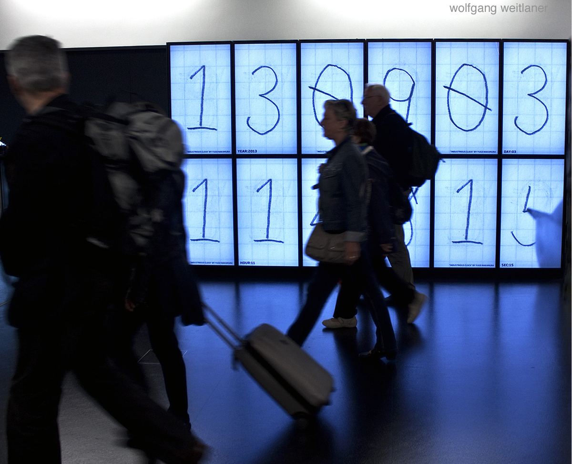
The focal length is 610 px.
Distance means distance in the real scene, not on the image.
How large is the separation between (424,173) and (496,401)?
2.10 metres

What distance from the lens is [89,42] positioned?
21.5 feet

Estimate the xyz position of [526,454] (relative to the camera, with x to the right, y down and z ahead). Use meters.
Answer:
(1.03, 0.96, 2.61)

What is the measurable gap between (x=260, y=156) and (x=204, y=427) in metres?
3.75

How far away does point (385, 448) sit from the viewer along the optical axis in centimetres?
266

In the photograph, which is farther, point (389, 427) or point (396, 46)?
point (396, 46)

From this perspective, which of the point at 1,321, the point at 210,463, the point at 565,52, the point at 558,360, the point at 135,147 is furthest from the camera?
the point at 565,52

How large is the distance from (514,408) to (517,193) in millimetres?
3530

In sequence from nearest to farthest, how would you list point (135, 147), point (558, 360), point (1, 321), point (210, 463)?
point (135, 147)
point (210, 463)
point (558, 360)
point (1, 321)

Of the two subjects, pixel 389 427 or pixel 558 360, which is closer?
pixel 389 427

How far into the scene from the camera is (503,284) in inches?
233

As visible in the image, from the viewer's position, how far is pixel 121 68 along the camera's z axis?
21.3 feet

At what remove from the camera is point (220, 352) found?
13.1 ft

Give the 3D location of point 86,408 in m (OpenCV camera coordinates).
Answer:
(-1.03, 0.91, 3.13)

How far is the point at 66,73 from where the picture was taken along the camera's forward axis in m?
2.07

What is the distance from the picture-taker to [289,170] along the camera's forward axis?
6.24 meters

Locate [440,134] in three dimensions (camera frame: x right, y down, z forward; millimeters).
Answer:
(1563, -987, 6137)

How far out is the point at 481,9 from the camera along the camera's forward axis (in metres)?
6.28

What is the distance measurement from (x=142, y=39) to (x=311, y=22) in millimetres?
1805

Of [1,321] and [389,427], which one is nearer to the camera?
[389,427]

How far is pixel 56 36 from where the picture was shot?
21.6 feet

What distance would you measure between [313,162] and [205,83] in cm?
136

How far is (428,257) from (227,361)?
3.10 meters
